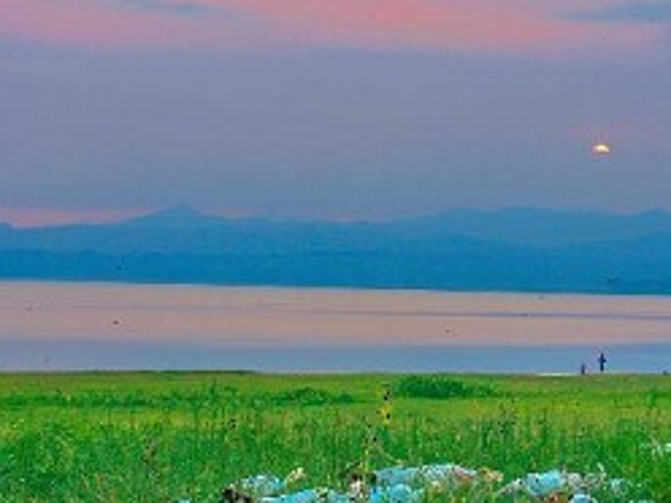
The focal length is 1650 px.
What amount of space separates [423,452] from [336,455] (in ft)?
5.90

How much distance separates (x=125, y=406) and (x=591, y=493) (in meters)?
17.1

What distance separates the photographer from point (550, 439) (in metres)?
18.4

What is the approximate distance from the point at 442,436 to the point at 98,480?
20.9 feet

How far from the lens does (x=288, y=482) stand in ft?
47.5

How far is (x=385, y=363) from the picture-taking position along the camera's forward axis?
78.5 metres

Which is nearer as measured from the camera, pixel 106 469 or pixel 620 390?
pixel 106 469

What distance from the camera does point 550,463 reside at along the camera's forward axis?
54.3ft

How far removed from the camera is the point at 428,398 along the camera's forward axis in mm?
33053

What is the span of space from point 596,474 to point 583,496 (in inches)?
96.4

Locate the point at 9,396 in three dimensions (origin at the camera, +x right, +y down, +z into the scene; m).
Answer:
(-6.47, 2.88, 32.79)

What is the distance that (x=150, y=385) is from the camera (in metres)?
37.6

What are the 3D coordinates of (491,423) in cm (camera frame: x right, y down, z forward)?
(185, 205, 1949)

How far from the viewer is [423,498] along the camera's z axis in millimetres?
13560

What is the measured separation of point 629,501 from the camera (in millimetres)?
13150

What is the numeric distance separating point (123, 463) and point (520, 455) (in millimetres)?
4102

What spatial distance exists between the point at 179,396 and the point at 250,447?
15435mm

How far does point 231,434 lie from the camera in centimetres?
1887

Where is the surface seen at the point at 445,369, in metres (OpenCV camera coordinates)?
(4.76, 5.12, 71.33)
